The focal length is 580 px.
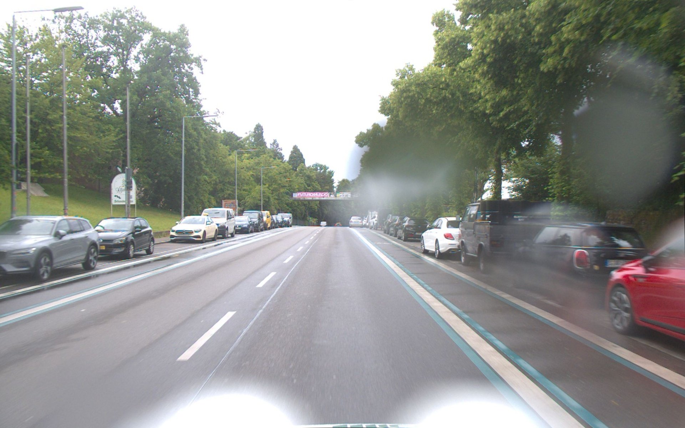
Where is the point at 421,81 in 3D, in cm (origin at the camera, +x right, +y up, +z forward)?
(324, 545, 2544)

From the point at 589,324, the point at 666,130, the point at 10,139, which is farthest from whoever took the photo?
the point at 666,130

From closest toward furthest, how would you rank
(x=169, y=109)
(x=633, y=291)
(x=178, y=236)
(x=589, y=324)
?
(x=633, y=291), (x=589, y=324), (x=178, y=236), (x=169, y=109)

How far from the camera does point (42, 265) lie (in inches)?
531

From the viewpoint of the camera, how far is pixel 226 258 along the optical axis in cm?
1956

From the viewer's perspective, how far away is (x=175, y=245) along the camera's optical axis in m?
28.9

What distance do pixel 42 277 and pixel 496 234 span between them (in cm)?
1120

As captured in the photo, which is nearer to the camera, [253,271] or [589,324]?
[589,324]

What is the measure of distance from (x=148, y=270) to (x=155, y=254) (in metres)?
6.80

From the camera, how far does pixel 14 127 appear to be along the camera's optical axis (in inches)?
774

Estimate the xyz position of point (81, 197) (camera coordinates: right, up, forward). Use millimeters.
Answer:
(-22659, 1102, 48924)

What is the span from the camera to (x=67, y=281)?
1371 cm

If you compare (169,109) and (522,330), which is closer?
(522,330)

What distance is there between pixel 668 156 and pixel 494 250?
11.3 meters

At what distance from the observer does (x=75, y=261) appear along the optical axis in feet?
50.5

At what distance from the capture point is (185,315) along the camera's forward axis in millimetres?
8597

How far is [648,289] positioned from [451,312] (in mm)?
2833

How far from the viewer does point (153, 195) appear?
58462 mm

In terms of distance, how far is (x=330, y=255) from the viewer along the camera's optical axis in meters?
20.5

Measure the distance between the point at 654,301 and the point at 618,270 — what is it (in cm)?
109

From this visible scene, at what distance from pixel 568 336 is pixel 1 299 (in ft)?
32.5

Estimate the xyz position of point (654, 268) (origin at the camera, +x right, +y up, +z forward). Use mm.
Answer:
(3782, -675, 7101)

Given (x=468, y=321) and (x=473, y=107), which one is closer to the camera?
(x=468, y=321)
